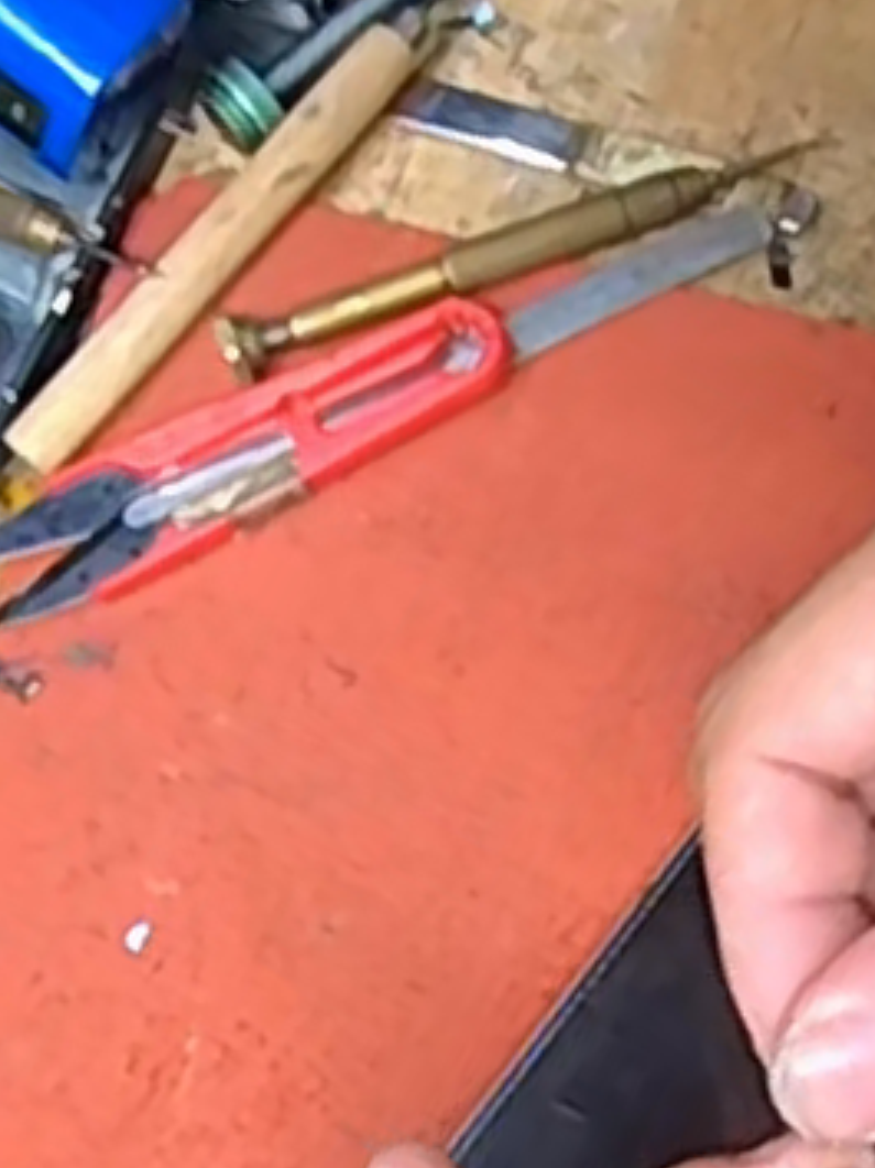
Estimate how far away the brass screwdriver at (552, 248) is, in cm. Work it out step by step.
Edge pixels: (225, 356), (817, 144)
True size across the line of sight ≈ 11.1 cm
Apparent size = √((817 - 225)² + (356 - 144)²) = 629 px
Focal length ≈ 1980 px
Depth = focal length × true size / apparent size = 1980 × 11.1 / 629 = 34.9 cm
